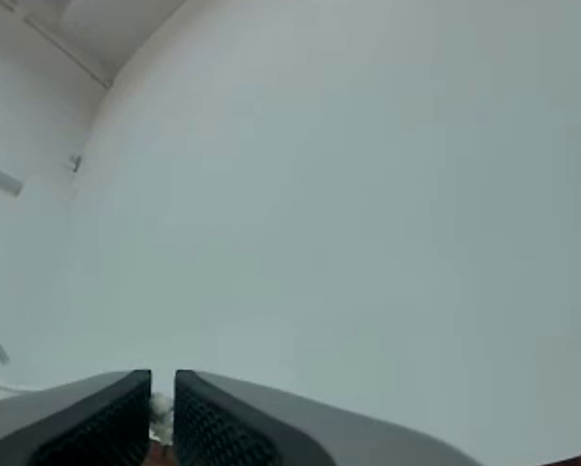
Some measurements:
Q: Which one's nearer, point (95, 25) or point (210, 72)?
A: Point (210, 72).
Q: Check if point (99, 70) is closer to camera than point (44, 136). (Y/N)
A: N
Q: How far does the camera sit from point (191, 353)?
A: About 32.5 centimetres.
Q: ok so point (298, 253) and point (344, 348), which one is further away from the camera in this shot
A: Point (298, 253) is further away.
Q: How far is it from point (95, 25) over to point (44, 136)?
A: Around 72.0 centimetres, point to point.
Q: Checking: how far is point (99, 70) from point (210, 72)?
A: My estimate is 119.6 centimetres.
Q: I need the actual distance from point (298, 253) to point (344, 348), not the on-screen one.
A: Around 10.8 centimetres.
